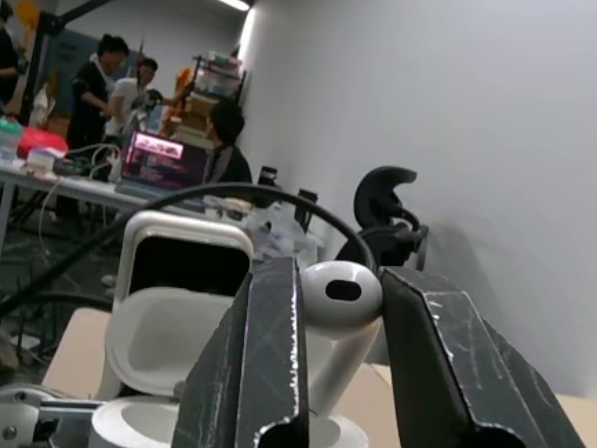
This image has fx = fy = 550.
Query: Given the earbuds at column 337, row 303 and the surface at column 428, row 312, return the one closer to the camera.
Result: the surface at column 428, row 312
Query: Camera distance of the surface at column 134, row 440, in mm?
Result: 141 mm
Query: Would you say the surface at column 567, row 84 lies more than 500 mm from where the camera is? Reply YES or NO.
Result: YES
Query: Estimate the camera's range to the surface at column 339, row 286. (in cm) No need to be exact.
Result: 10 cm
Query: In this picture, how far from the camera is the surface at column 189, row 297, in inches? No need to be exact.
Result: 7 in
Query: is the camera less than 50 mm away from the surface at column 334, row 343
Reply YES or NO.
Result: NO
